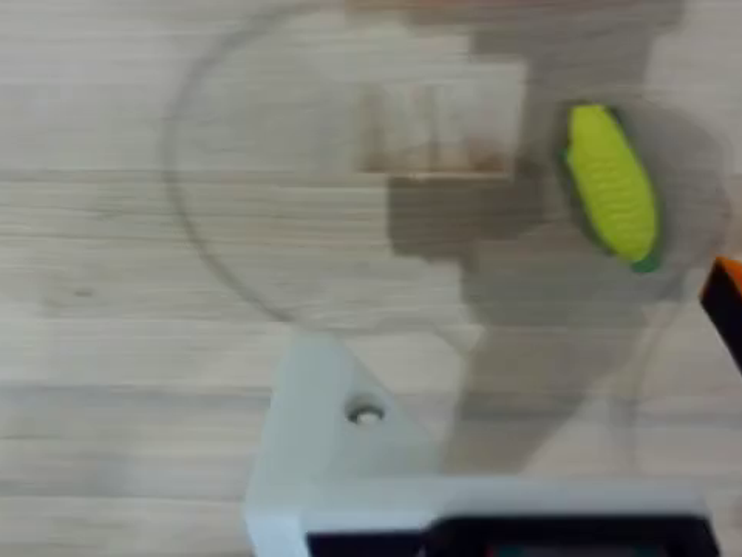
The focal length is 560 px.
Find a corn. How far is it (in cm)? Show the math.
Location: (614, 180)
Endpoints: (580, 104), (645, 271)
Apparent span = sqrt((645 - 580)^2 + (271 - 104)^2) = 179 px
Physical span: about 10.0 cm
Depth = focal length * physical span / apparent span = 560 * 10.0 / 179 = 31.3 cm
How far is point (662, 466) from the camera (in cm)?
35.4
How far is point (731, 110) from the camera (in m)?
0.30
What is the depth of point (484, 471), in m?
0.36
